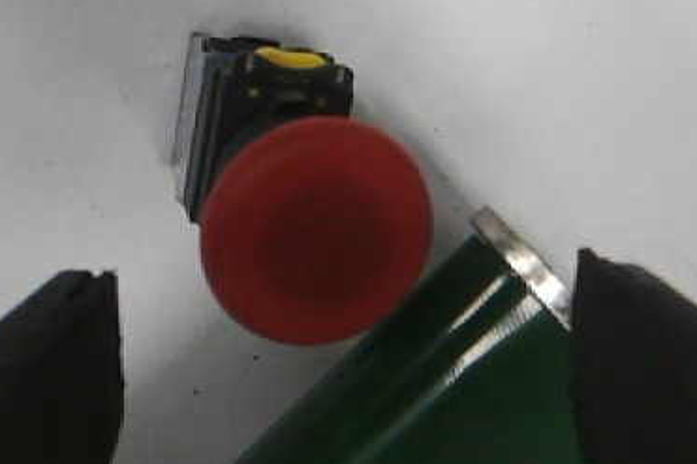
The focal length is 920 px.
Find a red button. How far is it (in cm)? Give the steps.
Location: (316, 218)
Opposite edges: (201, 230), (431, 230)
Size in pixels = 431 − 201 = 230 px
Physical size ≈ 3.8 cm
Distance = focal length × physical size ÷ size in pixels = 920 × 3.8 ÷ 230 = 15.2 cm
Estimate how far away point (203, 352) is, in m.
0.231
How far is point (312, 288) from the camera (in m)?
0.149
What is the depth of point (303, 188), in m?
0.144
